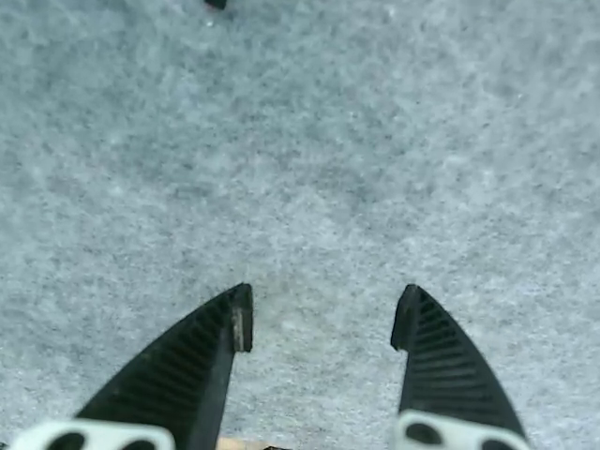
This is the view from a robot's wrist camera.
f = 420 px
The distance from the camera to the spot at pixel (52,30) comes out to 11.9 cm.
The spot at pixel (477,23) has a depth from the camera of 11.3 cm.
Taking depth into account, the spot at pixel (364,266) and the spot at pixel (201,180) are 6.6 cm apart.
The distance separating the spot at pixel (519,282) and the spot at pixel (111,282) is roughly 15.4 cm.
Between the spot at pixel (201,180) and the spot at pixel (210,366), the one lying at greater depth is the spot at pixel (201,180).
